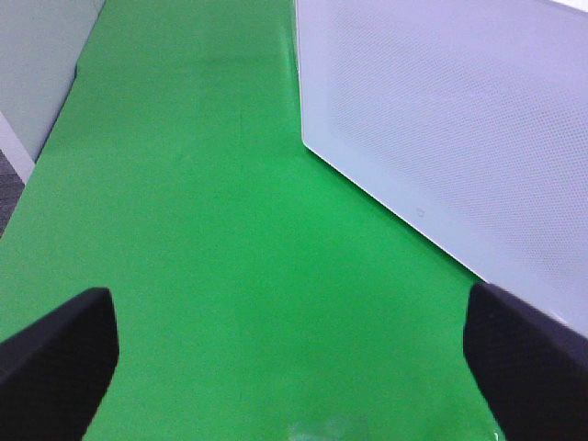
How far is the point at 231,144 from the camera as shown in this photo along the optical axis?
0.58 meters

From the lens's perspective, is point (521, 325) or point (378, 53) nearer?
point (521, 325)

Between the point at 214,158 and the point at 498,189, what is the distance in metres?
0.34

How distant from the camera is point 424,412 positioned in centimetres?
34.9

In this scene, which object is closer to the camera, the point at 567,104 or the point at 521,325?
the point at 521,325

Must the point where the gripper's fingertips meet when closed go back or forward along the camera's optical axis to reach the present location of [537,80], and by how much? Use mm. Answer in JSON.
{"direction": "forward", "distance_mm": 153}

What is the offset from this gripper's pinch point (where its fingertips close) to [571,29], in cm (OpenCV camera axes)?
(14.8, -12.2, 12.2)

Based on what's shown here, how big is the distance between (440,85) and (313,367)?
0.804 feet

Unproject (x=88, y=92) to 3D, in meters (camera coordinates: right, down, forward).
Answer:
(-0.301, -0.160, 0.676)

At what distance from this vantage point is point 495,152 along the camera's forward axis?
1.070 feet

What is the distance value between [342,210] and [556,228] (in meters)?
0.22

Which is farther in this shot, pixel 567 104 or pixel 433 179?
pixel 433 179

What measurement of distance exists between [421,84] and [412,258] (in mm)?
175

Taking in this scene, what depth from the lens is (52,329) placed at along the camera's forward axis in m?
0.09

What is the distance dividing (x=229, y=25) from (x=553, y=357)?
0.80 metres

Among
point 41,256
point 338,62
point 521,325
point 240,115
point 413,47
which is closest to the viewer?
point 521,325

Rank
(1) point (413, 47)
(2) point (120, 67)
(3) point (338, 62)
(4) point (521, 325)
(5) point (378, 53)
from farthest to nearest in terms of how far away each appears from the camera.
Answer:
(2) point (120, 67) > (3) point (338, 62) > (5) point (378, 53) > (1) point (413, 47) > (4) point (521, 325)

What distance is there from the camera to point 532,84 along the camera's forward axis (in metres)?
0.28

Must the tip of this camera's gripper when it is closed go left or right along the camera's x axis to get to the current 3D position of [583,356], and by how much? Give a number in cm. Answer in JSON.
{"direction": "right", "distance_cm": 5.3}

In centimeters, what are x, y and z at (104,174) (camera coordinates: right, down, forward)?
(-22.9, -3.2, 55.6)

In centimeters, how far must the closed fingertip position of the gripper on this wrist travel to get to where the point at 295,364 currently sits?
28.1

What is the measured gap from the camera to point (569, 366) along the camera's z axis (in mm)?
82

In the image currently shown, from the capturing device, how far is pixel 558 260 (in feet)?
1.08

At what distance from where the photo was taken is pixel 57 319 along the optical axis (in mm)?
97

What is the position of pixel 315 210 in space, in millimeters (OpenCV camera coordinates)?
(26, 11, 497)

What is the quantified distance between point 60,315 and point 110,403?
32.0cm

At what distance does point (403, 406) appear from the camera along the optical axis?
353mm
